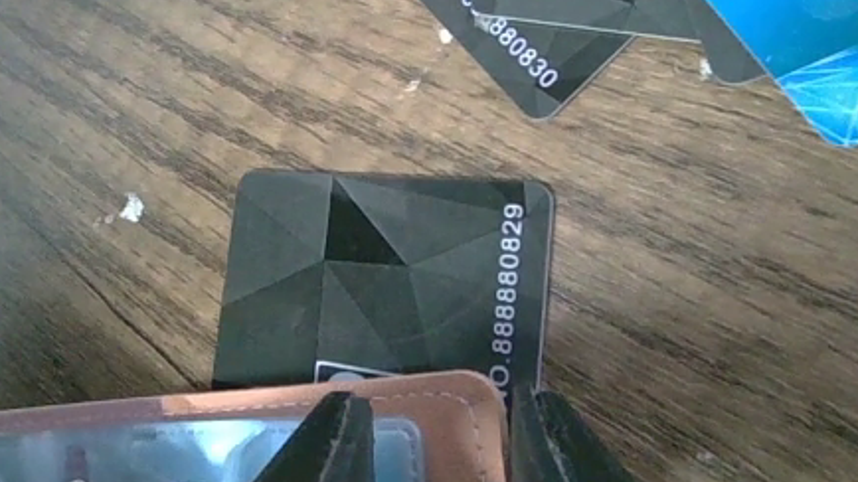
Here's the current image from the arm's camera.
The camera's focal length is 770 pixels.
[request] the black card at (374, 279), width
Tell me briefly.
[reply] The width of the black card at (374, 279) is 3 cm.
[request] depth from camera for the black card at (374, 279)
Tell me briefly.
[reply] In camera coordinates, the black card at (374, 279) has a depth of 11 cm.
